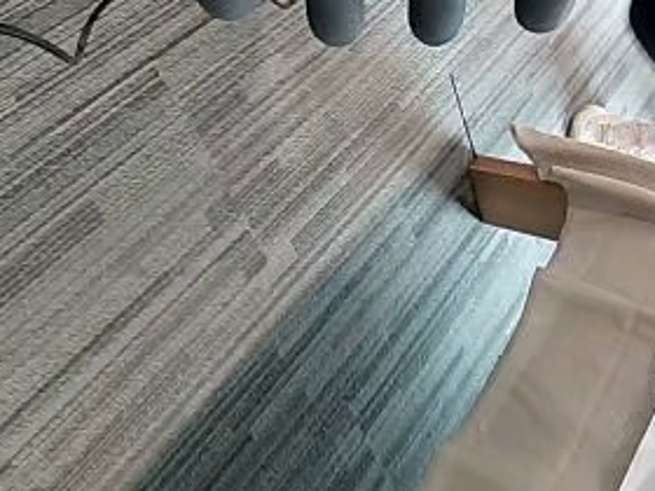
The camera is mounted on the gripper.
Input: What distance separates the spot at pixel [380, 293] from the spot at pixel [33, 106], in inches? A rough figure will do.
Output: 22 in
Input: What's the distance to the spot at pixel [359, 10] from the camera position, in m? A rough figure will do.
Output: 0.17 m
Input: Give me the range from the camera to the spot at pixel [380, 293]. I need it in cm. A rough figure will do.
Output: 111 cm
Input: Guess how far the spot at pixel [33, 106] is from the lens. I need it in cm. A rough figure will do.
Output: 70 cm
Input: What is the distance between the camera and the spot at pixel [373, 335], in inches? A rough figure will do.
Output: 44 in
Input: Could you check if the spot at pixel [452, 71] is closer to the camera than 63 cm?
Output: no
